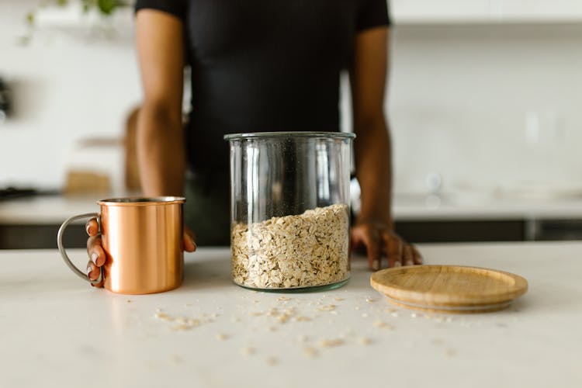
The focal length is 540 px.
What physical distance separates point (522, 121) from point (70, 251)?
191cm

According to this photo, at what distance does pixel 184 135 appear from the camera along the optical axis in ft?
3.91

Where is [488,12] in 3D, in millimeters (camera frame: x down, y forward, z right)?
(-630, 1885, 687)

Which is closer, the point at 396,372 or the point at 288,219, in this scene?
the point at 396,372

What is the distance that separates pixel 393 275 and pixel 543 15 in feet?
5.34

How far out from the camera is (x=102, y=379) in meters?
0.40

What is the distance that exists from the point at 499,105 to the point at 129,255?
6.45ft

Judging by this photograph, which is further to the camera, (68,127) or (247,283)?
(68,127)

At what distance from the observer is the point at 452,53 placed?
2227mm

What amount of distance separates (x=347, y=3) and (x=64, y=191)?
147 cm

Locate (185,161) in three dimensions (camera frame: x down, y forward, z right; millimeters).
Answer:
(-73, 1195, -232)

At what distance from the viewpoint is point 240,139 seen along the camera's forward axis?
0.67m

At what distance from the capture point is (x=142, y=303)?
0.60 metres

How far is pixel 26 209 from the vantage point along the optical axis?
167 centimetres

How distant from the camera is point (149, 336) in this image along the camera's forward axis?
490mm

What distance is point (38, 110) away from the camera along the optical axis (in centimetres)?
220

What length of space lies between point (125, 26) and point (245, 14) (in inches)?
44.2

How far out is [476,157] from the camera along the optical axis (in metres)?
2.25

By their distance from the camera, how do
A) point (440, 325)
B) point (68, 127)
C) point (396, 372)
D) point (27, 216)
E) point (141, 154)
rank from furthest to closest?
point (68, 127) → point (27, 216) → point (141, 154) → point (440, 325) → point (396, 372)

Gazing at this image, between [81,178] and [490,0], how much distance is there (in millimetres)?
1662

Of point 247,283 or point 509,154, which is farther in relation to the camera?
point 509,154

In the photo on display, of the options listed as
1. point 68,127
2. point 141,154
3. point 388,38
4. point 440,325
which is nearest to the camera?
point 440,325

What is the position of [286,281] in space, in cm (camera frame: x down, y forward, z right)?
(10, 63, 0)
